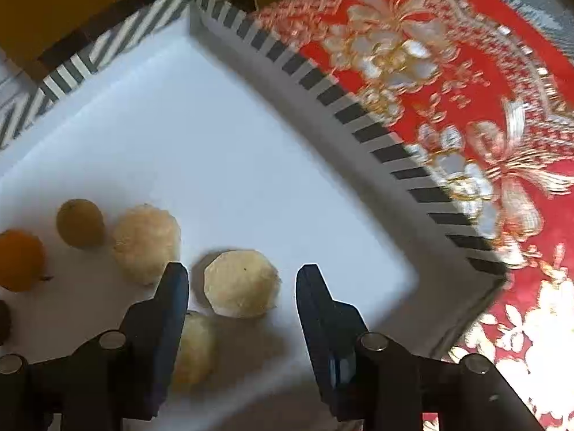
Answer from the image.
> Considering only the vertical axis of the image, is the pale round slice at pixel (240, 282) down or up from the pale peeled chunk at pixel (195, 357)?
up
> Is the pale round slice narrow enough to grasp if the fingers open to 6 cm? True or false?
true
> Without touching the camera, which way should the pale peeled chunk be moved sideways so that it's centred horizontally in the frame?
right
